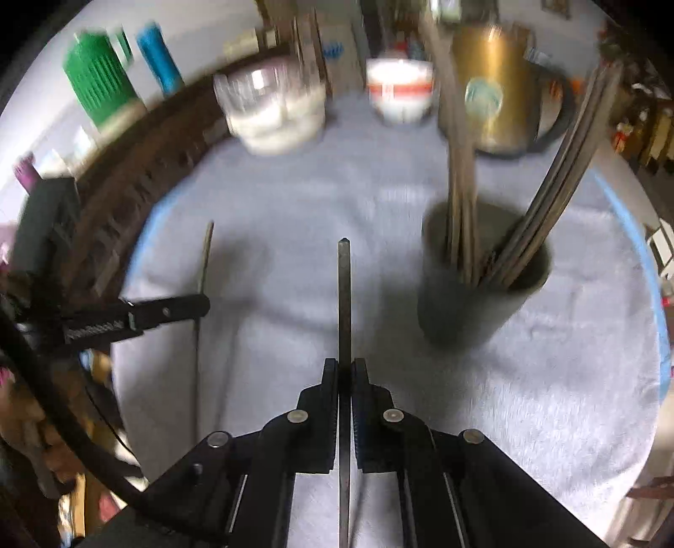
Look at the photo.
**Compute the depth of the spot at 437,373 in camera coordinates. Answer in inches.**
The depth of the spot at 437,373 is 7.8 inches.

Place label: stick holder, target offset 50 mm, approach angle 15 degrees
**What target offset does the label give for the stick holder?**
50 mm

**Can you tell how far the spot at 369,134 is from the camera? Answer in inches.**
Relative to the camera, the spot at 369,134 sits at a depth of 15.5 inches.

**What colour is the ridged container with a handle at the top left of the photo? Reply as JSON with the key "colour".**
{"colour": "green"}

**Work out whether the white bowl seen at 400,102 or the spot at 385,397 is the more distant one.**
Of the pair the white bowl seen at 400,102 and the spot at 385,397, the one farther out is the white bowl seen at 400,102.

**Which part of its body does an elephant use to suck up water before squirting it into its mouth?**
Its trunk

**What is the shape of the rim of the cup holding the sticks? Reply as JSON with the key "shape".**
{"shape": "round"}

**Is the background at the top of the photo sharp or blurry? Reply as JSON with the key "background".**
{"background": "blurry"}

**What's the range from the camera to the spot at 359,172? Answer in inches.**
The camera is separated from the spot at 359,172 by 13.4 inches.

